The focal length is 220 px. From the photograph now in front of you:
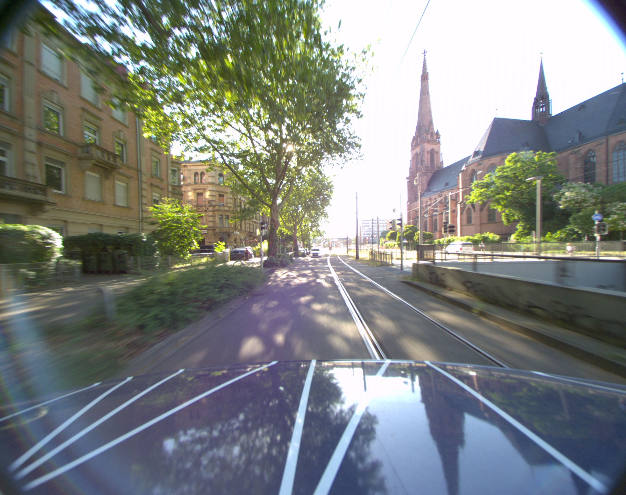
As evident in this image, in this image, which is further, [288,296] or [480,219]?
[480,219]

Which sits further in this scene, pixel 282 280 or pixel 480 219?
pixel 480 219

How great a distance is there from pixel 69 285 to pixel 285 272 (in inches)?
391

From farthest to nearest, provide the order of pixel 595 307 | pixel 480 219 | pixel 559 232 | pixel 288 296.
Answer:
pixel 480 219 → pixel 559 232 → pixel 595 307 → pixel 288 296

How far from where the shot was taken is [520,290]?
28.0 ft

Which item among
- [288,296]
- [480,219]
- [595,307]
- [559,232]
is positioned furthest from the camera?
[480,219]

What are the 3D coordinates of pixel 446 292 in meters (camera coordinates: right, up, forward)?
(3.92, -1.24, 6.51)

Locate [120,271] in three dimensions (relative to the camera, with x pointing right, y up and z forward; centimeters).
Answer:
(-1101, -122, 1248)

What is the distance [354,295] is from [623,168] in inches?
2525

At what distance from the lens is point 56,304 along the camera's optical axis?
648cm

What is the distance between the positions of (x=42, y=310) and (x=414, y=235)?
248 feet

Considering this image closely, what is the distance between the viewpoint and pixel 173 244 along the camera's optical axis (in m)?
15.7

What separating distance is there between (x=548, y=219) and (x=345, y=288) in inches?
1806

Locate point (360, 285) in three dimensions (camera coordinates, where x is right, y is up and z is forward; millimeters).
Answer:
(2346, -1797, 11222)

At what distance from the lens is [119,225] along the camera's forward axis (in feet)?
57.7

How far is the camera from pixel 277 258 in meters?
19.2

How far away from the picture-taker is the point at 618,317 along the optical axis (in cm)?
845

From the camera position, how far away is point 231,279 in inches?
279

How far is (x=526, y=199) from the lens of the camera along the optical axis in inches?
1472

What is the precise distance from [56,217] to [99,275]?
4593 mm

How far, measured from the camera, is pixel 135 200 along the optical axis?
1920cm

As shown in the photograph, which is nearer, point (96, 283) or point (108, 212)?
point (96, 283)

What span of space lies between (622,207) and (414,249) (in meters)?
43.1
